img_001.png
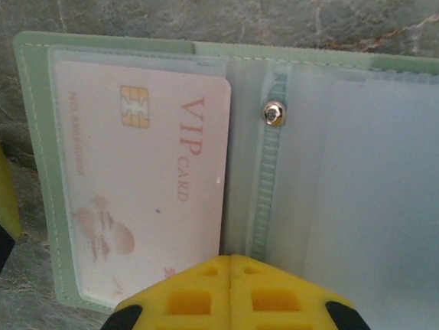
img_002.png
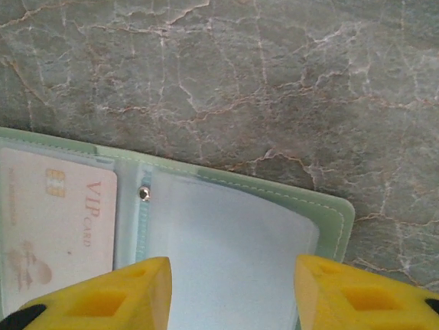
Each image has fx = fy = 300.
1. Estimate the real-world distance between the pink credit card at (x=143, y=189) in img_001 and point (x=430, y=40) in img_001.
0.087 m
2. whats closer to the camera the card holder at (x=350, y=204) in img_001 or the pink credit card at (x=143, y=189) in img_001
the card holder
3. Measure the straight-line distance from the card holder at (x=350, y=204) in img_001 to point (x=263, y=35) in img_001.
0.049 m
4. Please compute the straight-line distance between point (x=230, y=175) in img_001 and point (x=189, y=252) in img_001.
0.033 m
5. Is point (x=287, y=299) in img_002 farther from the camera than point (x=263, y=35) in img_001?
yes
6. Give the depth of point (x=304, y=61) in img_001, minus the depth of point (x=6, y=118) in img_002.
-0.065 m
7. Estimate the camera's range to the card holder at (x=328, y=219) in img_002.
0.109 m
